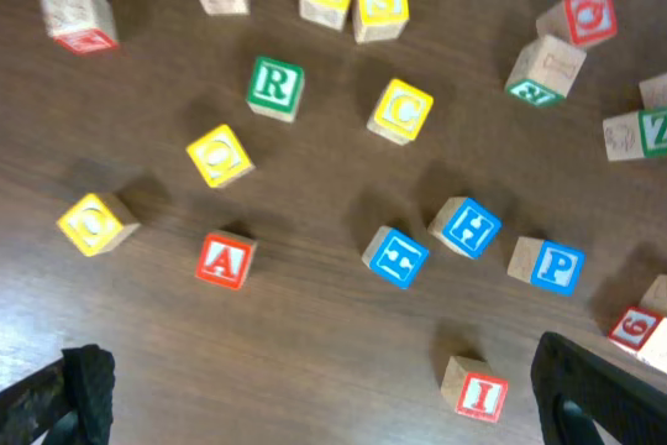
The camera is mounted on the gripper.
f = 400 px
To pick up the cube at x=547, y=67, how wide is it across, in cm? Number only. 3.9
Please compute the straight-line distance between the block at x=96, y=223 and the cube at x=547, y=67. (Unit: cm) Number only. 30.6
